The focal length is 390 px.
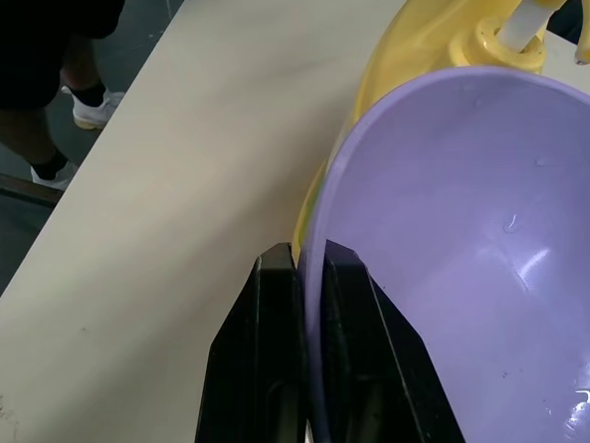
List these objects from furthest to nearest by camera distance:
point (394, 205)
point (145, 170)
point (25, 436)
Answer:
1. point (145, 170)
2. point (25, 436)
3. point (394, 205)

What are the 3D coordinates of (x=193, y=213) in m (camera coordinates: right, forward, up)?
(-0.072, 0.278, 0.006)

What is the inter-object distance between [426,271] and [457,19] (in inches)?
4.03

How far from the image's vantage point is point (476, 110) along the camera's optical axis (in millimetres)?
116

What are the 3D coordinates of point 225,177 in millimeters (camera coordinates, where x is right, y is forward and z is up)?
(-53, 298, 33)

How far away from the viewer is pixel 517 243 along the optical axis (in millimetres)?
144

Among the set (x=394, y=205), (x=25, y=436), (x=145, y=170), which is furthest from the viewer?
(x=145, y=170)

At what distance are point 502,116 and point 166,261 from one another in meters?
0.21

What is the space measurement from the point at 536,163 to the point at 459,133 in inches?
1.36

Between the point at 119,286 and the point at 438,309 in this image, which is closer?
the point at 438,309

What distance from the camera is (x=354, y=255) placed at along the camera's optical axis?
0.08 metres

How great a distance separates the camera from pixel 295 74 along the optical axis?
376 millimetres

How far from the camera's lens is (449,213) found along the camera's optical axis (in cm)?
13.7

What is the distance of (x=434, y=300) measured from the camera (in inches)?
5.30

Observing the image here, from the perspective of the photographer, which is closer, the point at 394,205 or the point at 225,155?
the point at 394,205

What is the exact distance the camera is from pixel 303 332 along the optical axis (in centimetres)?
7.0

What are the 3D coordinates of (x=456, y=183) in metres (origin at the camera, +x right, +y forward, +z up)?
(0.055, 0.134, 0.013)

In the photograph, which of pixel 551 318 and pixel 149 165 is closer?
pixel 551 318

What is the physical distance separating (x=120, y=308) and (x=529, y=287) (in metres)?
0.21

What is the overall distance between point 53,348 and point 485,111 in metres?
0.24

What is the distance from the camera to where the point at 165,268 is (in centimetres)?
25.5

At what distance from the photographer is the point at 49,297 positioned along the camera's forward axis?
0.23 m
